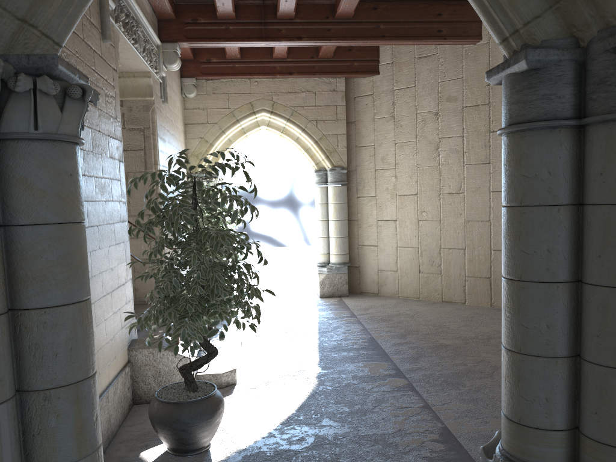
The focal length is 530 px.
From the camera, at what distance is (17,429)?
57.7 inches

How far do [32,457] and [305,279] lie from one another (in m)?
7.62

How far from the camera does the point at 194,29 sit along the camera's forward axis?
529 centimetres

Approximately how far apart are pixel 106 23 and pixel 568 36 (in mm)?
2749

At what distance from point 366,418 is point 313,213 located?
6094 millimetres

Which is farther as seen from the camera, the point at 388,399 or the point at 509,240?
the point at 388,399

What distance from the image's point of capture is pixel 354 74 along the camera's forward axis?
22.8 ft

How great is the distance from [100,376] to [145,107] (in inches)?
112

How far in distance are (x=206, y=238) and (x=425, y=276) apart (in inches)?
182

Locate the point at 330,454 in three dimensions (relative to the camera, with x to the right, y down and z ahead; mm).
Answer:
(118, 1042, 2796)

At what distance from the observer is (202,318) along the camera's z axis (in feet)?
9.72

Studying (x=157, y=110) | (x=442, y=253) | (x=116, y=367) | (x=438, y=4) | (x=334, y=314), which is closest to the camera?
(x=116, y=367)

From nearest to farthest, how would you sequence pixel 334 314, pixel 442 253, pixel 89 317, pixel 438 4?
pixel 89 317
pixel 438 4
pixel 334 314
pixel 442 253

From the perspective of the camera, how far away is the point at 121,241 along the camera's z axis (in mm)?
3518

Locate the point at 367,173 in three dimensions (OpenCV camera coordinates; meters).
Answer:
(0.81, -1.12, 7.24)

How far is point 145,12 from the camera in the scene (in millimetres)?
4659

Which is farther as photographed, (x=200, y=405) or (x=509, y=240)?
(x=200, y=405)

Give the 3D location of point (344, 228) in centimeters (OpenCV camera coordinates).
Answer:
(49, -37, 724)

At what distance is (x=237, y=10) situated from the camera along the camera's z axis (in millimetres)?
5306

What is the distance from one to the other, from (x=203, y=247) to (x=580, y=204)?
1.72m

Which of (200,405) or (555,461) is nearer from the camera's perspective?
(555,461)

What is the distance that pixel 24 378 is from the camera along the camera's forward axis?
1.49 meters

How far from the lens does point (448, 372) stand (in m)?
4.04
